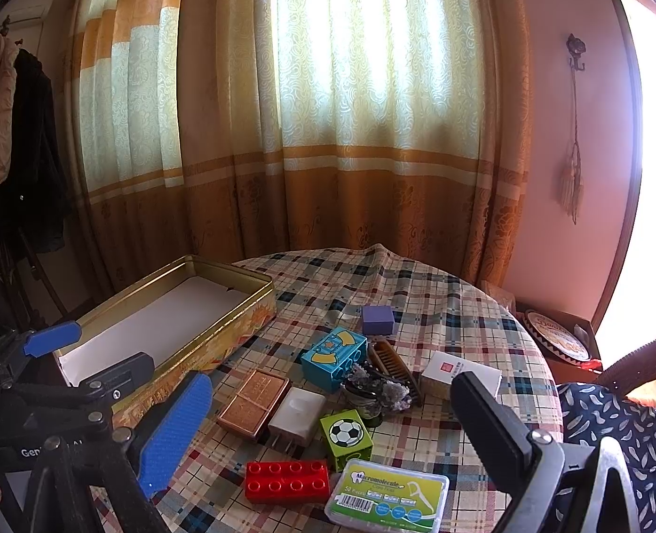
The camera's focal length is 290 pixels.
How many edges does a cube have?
A cube has twelve edges.

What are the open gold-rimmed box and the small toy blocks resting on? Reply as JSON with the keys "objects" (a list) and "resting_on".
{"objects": ["open gold-rimmed box", "small toy blocks"], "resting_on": "table with a checked cloth"}

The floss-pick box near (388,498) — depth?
Roughly 14.2 cm

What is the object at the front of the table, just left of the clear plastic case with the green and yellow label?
It is a red toy building brick with studs on it.

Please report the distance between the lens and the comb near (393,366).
Roughly 27.9 cm

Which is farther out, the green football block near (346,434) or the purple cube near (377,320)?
The purple cube

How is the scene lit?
Daylight from behind, with a dim foreground

